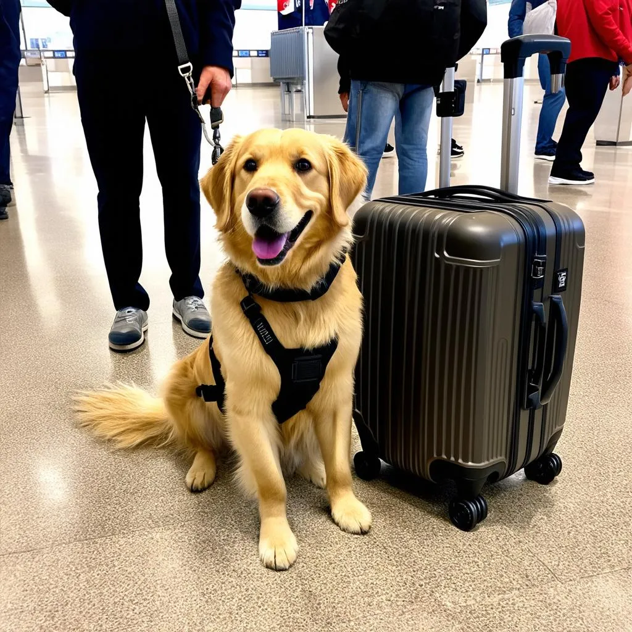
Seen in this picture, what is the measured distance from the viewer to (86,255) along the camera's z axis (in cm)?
369

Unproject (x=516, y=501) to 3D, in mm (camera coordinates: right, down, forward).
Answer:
(499, 461, 1481)

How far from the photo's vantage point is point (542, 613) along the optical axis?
45.1 inches

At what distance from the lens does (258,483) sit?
138 centimetres

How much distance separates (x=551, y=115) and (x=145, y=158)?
4.82 m

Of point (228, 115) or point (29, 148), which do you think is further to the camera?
point (228, 115)

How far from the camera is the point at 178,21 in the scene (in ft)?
6.59

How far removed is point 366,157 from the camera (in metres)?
3.14

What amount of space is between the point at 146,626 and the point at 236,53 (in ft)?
76.5

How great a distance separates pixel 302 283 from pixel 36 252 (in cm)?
296

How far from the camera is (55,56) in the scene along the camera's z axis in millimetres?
19812

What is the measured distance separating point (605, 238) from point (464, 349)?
9.60 feet

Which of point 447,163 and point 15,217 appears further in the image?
point 15,217

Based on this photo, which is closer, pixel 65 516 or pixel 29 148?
pixel 65 516

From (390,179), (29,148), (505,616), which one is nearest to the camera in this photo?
(505,616)

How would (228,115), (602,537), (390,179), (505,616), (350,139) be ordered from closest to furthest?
(505,616)
(602,537)
(350,139)
(390,179)
(228,115)

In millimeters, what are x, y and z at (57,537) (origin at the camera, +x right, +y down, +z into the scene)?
(-600, 515, 1385)

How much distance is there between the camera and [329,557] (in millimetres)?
1318

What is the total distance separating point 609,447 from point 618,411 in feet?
0.74

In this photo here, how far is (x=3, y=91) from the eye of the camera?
4.46 metres

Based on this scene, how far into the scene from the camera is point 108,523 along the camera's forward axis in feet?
4.71

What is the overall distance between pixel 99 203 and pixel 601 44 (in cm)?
441

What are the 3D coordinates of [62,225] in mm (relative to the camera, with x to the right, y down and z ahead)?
(-1878, -668, 4410)
